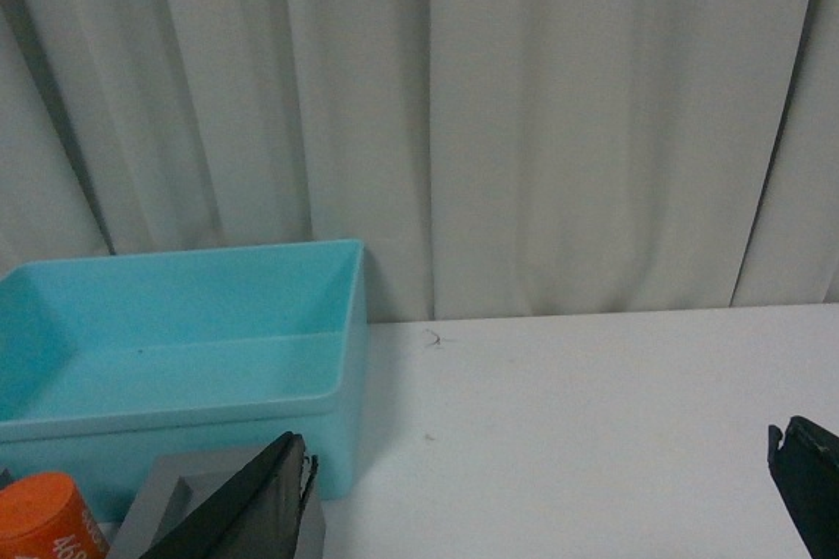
so is the gray cube @ (169,512) more than 10 centimetres from the fingertips in a straight line or what? yes
The cylinder @ (52,542) left of the jaws? yes
